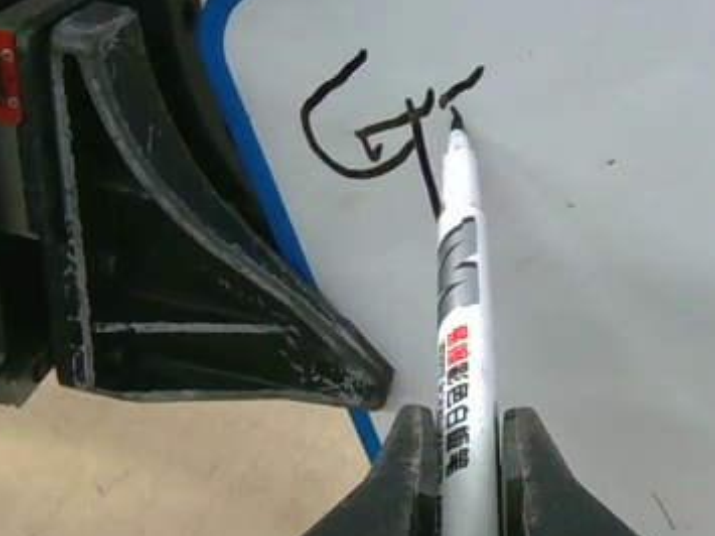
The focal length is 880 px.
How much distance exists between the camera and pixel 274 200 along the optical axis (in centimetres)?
23.0

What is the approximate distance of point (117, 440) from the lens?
0.42 m

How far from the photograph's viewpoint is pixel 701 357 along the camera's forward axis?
0.733ft

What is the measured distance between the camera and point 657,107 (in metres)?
0.19

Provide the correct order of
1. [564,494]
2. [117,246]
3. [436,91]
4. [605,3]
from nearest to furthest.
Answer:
[564,494]
[605,3]
[436,91]
[117,246]

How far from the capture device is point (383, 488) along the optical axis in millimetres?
106

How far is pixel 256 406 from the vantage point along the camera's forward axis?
1.313 feet

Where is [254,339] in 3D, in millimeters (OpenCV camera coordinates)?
(-26, 19, 237)

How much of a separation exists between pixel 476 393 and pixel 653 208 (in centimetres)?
9.1

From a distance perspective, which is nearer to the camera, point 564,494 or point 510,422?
point 564,494

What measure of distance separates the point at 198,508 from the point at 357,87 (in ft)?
0.77

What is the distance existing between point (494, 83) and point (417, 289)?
0.06m

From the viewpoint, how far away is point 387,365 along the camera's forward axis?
0.24 metres

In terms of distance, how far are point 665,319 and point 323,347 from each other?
0.298 ft

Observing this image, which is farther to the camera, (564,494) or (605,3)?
(605,3)

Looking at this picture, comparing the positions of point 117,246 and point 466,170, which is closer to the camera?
point 466,170

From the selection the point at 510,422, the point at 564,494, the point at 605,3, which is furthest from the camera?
the point at 605,3

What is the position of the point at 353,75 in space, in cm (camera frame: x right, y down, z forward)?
(0.0, -4.4, 20.8)

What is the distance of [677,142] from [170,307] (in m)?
0.13

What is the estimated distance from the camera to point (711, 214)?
0.661 feet

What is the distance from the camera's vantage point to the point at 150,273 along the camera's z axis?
228mm

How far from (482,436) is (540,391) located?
0.12m

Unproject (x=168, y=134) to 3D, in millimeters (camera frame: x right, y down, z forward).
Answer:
(-44, -31, 217)
